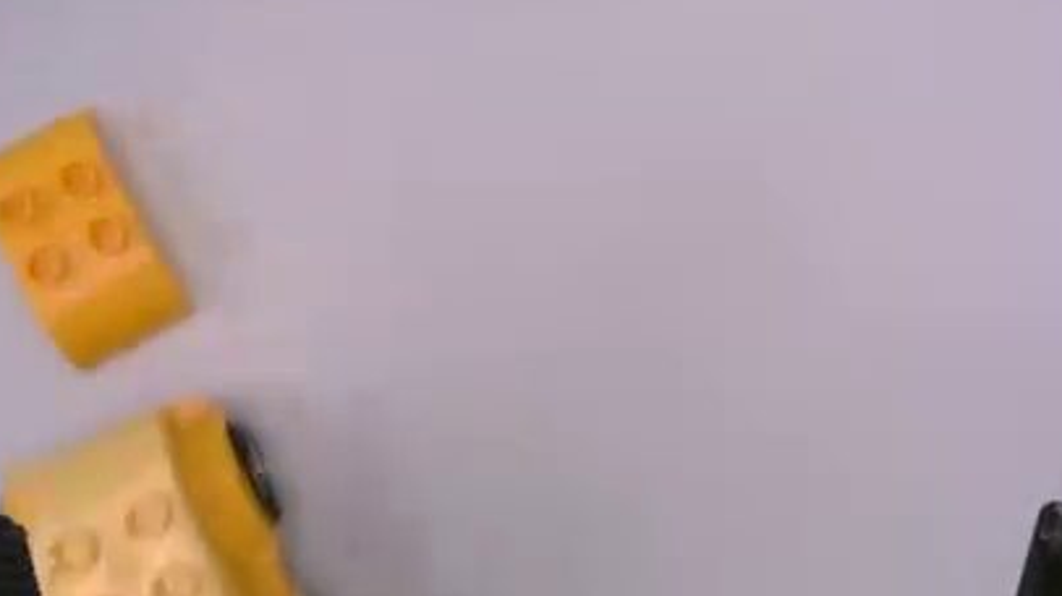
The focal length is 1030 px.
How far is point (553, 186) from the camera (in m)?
0.281
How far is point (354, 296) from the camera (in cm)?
26.8
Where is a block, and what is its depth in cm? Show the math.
Position in the image: (92, 273)
Edge pixels: (24, 143), (131, 343)
Apparent size = √((131 − 24)² + (343 − 143)²) = 227 px
True size ≈ 5.5 cm
Depth = focal length × true size ÷ apparent size = 1030 × 5.5 ÷ 227 = 25.0 cm
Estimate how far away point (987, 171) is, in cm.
29.7
